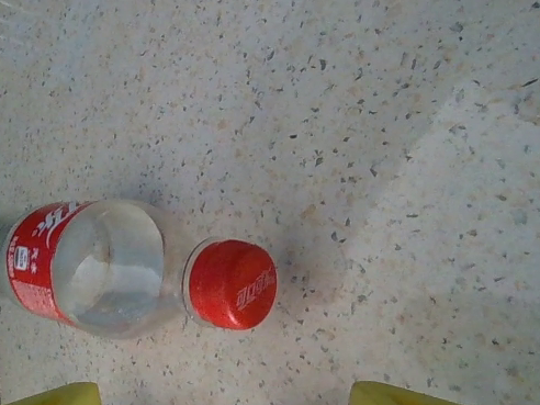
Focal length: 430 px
If this photo were rotated 180 degrees, would the red cap seen at (229, 283) end up to the right or left of the red-label bottle seen at (85, 268)?
left

Which piece, right or left, would the red cap seen at (229, 283) land in if the picture were sliced top to bottom at a point between the red-label bottle seen at (85, 268) and the red cap seen at (229, 283)?
right

